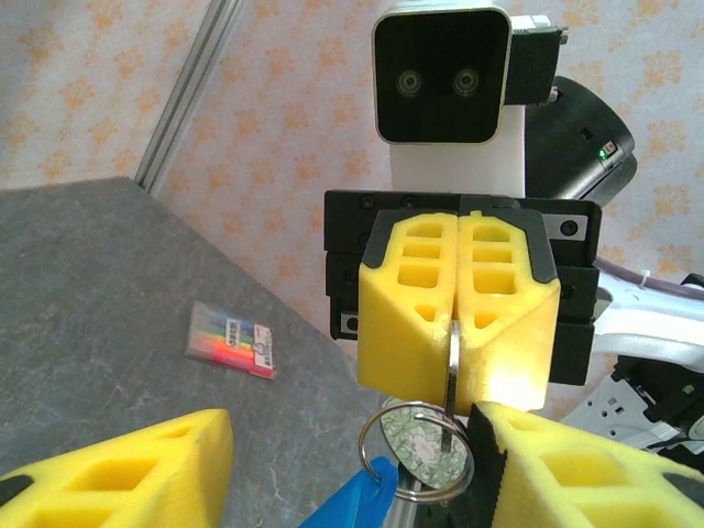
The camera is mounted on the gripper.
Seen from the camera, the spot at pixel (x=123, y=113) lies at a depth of seven hundred thirty-three millimetres.
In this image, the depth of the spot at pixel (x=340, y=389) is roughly seven hundred fifteen millimetres.
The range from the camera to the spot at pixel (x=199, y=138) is eight hundred thirty-eight millimetres.
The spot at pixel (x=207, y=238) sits eight hundred ninety-six millimetres from the camera.
